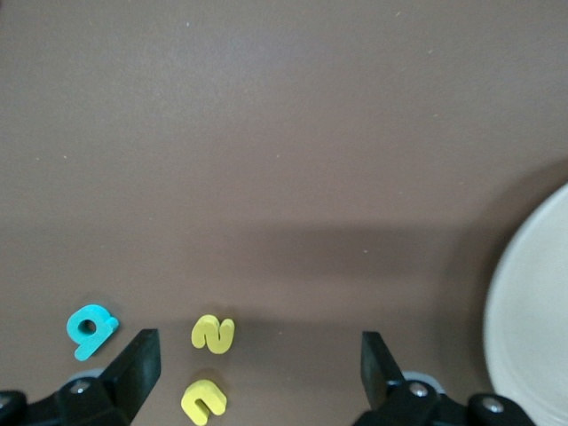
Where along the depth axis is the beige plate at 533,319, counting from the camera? 0.206 m
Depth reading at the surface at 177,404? 0.222 m
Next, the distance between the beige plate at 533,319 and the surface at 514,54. 0.155 m
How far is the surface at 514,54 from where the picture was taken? 0.188 m
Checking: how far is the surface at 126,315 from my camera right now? 0.213 m
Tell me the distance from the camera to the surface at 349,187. 0.200 m
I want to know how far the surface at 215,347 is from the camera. 0.208 m
